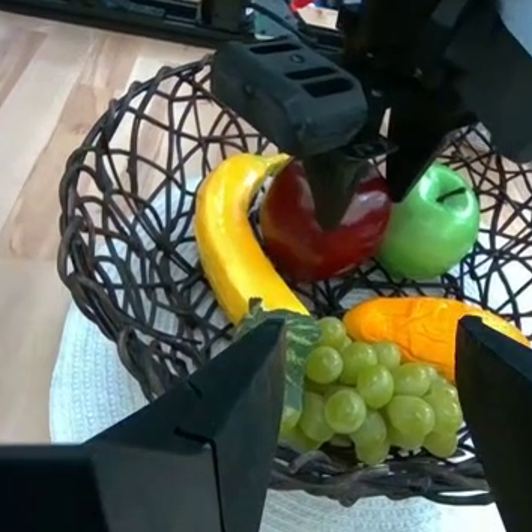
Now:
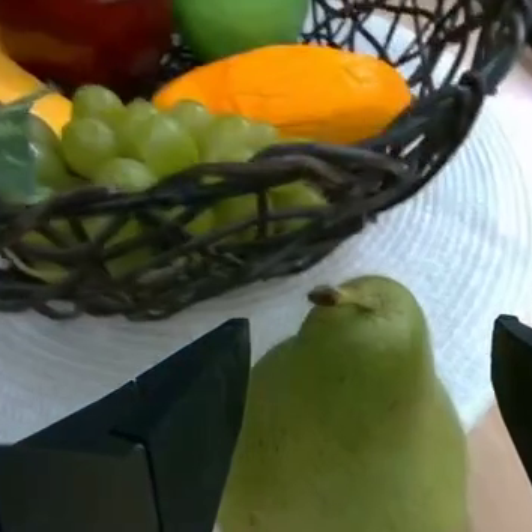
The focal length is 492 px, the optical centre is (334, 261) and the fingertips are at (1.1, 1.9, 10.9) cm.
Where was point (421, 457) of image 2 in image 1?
out of view
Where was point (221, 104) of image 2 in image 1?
[401, 336]
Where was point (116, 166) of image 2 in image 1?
[346, 399]
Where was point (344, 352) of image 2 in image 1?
out of view
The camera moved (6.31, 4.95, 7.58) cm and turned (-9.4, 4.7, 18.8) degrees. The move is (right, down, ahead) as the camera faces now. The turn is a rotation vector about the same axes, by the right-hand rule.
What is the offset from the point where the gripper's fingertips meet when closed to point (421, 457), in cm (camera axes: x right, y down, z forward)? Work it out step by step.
Match in image 1: out of view, so can't triangulate
Depth by eye ≈ 12.0 cm
Right of the camera = (x - centre x) * depth / focal length = (421 - 334) * 12.0 / 492 = 2.1 cm
Down from the camera = (y - centre y) * depth / focal length = (457 - 261) * 12.0 / 492 = 4.8 cm
Offset = (right, down, depth) - fingertips = (2.1, 4.8, 12.0) - (1.1, 1.9, 10.9) = (1.0, 2.9, 1.1) cm
If I closed now, would that point be between the fingertips? no
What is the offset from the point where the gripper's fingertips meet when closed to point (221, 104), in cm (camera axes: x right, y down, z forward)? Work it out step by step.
Match in image 1: (401, 336)
Lens distortion: small
With the camera's turn undone = (401, 336) rotated by (9.4, -4.7, -18.8) degrees = (368, 237)
Shift in x = 368 - 221 = 147 px
Pixels from centre = 368 - 334 = 34 px
Depth = (focal length * move right - pixels from centre * move ahead) / shift = (492 * 6.31 - 34 * 7.58) / 147 = (3104.52 - 257.72) / 147 = 2846.8 / 147 = 19.4 cm
Right of the camera = (x - centre x) * depth / focal length = (221 - 334) * 19.4 / 492 = -4.5 cm
Down from the camera = (y - centre y) * depth / focal length = (104 - 261) * 19.4 / 492 = -6.2 cm
Offset = (right, down, depth) - fingertips = (-4.5, -6.2, 19.4) - (1.1, 1.9, 10.9) = (-5.6, -8.1, 8.5) cm
If I closed now, would that point be between the fingertips? no
